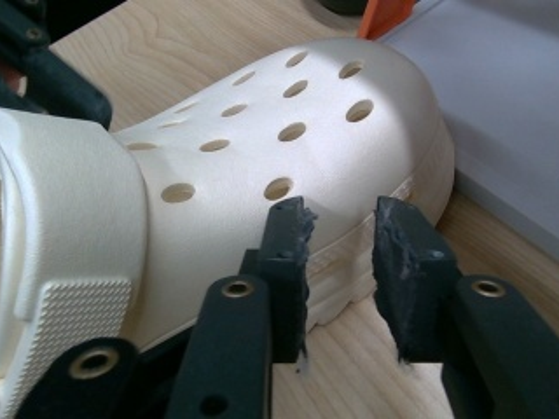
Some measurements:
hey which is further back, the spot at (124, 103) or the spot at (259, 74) The spot at (124, 103).
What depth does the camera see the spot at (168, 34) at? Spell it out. Thirty-one centimetres.
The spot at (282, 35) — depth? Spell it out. Twenty-seven centimetres.
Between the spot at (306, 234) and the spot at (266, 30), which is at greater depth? The spot at (266, 30).
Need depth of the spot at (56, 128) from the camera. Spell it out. Eight centimetres.
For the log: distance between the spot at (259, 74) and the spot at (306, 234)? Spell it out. Seven centimetres.
